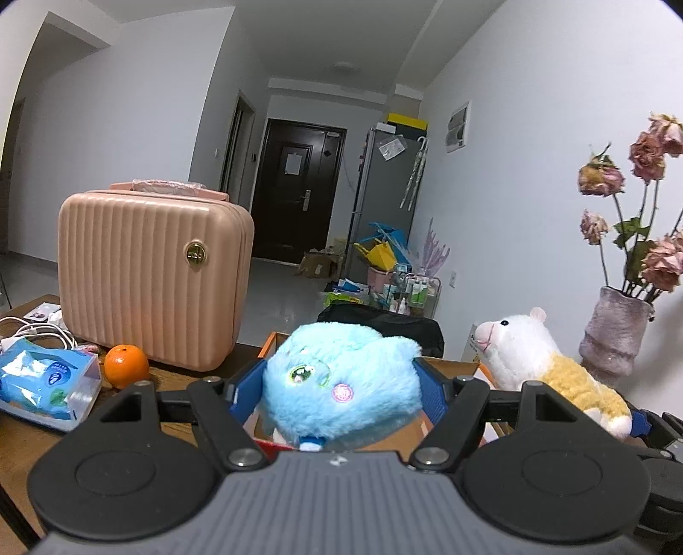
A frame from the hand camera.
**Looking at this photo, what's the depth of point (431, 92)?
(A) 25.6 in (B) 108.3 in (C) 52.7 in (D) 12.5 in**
B

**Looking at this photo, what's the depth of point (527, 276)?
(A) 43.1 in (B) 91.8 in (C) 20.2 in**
A

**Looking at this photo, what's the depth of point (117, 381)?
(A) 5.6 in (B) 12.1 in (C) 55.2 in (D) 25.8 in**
B

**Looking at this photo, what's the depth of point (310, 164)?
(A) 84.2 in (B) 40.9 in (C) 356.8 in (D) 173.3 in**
D

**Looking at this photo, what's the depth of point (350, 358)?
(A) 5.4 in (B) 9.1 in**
A

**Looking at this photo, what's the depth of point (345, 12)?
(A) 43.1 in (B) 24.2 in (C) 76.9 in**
C

